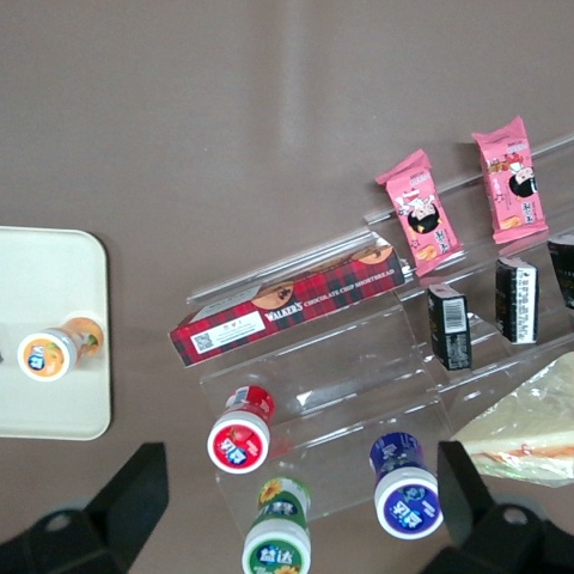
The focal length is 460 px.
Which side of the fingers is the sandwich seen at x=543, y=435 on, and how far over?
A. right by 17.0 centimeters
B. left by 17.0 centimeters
A.
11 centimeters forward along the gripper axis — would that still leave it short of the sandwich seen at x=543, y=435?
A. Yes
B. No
A.
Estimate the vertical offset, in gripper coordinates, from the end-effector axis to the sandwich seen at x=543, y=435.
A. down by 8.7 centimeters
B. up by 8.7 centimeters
A.
